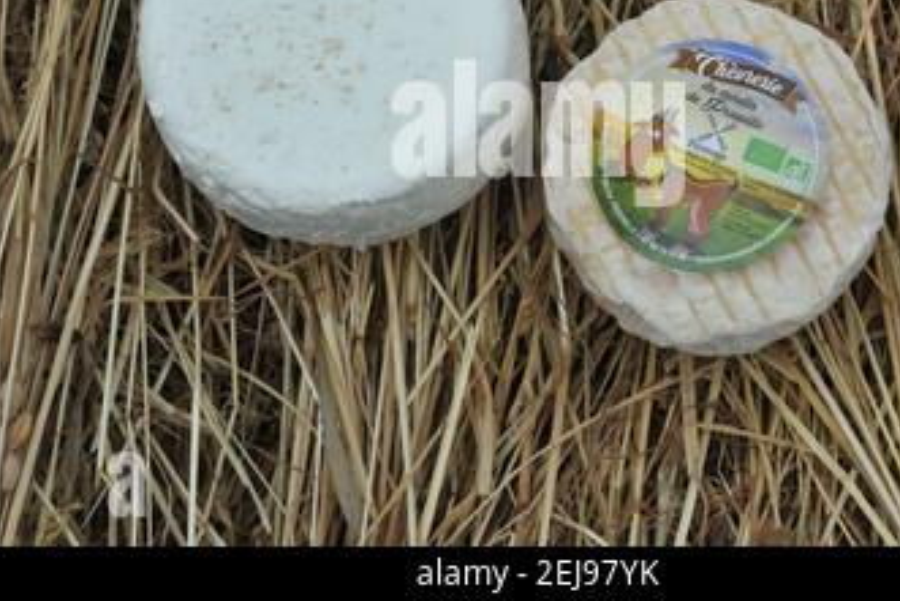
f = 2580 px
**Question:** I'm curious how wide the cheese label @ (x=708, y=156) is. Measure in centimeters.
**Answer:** 7.0 cm

